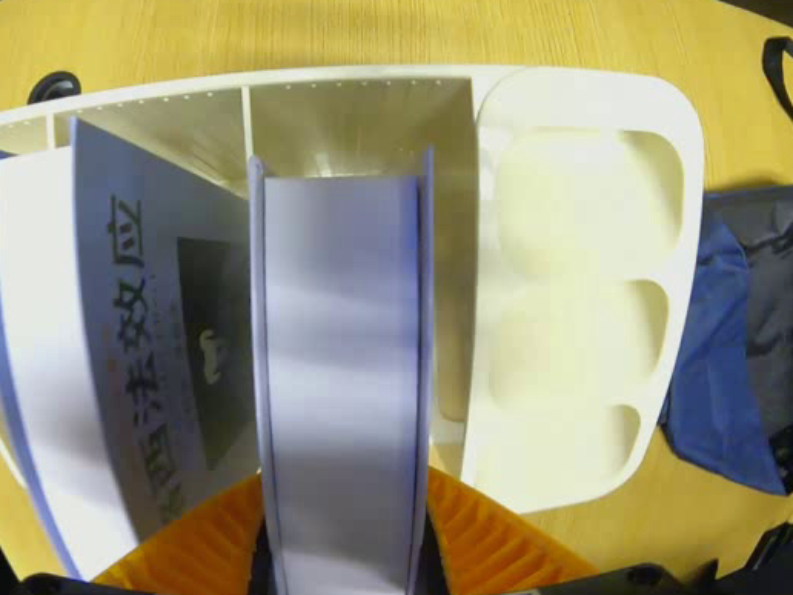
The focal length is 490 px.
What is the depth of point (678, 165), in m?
0.158
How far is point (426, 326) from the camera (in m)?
0.103
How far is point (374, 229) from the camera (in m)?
0.103
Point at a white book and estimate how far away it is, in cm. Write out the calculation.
Position in the image: (343, 383)
Edge pixels: (257, 423), (428, 423)
Span in pixels = 428 - 257 = 171 px
True span ≈ 3.8 cm
Depth = focal length · true span / span in pixels = 490 · 3.8 / 171 = 10.9 cm
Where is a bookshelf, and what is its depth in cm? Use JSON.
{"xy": [584, 156], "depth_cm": 16.1}
